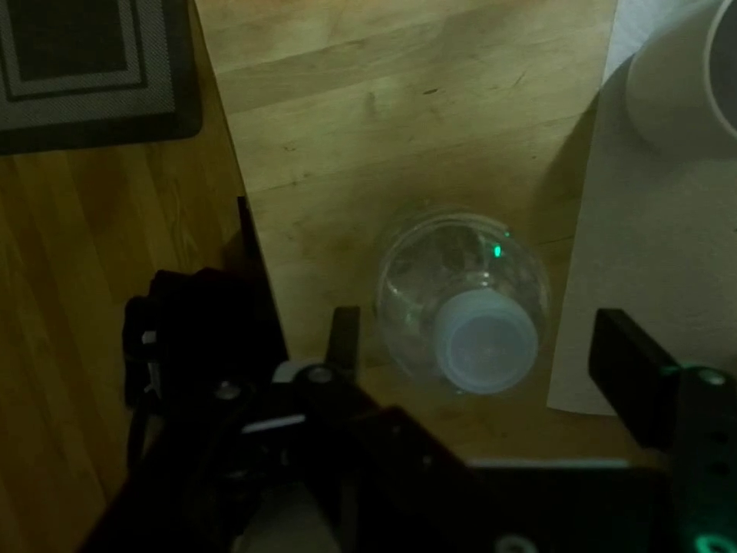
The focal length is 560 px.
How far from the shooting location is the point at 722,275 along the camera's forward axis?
0.339 meters

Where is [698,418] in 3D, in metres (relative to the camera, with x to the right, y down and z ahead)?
(0.058, 0.025, 0.099)

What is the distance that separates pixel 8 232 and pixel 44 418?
0.445m

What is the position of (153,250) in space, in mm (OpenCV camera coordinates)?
(-479, -59, 1256)

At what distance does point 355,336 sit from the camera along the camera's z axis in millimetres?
139

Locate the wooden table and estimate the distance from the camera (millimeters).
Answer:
(320, 92), 328 millimeters

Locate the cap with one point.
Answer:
[488,346]

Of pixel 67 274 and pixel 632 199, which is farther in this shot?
pixel 67 274

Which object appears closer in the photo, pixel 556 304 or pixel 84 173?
pixel 556 304

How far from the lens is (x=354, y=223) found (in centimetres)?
34.0

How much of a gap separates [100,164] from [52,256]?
240 mm

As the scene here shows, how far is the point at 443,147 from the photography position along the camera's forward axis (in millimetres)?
331

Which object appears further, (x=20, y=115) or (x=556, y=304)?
(x=20, y=115)

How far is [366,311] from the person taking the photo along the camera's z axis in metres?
0.348

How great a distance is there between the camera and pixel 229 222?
1.236 metres

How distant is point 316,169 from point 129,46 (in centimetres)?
105.1

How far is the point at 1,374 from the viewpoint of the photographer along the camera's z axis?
4.349ft

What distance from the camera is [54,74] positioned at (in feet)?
3.924

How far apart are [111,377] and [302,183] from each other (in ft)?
3.814
